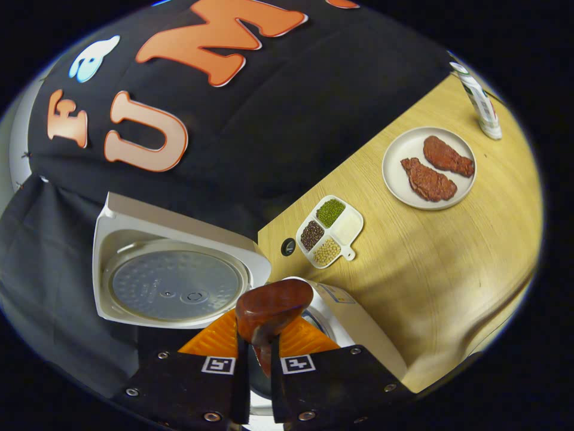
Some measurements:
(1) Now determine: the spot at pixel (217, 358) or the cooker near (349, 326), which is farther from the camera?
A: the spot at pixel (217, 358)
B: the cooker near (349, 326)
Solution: B
